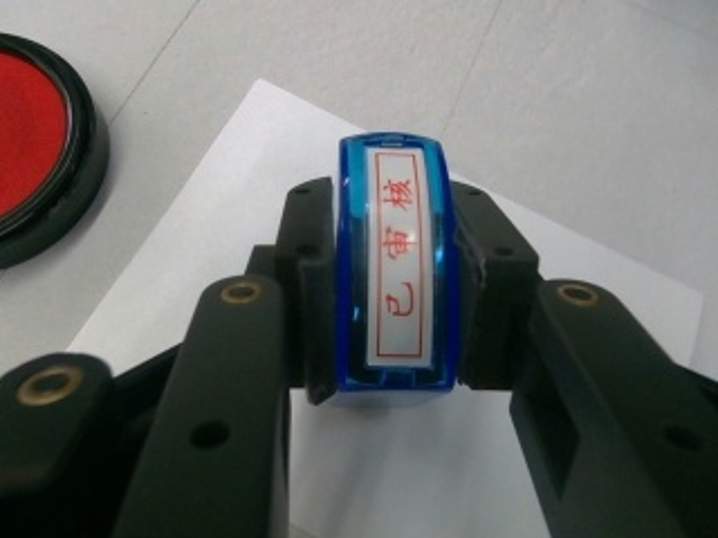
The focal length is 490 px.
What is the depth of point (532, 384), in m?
0.080
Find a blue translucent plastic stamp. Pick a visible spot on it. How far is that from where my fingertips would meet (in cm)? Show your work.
Where the fingertips would meet: pixel (371, 248), depth ≈ 10.8 cm
Blue translucent plastic stamp: pixel (398, 261), depth ≈ 8.8 cm
Ahead = object depth − fingertip depth = 8.8 − 10.8 = -2.0 cm
Right of the fingertips ≈ 0.4 cm
Down from the fingertips ≈ 0.3 cm
Distance = √(ahead² + right² + down²) = √((-2.0)² + 0.4² + 0.3²) = 2.1 cm
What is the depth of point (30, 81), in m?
0.132
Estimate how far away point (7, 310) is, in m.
0.124
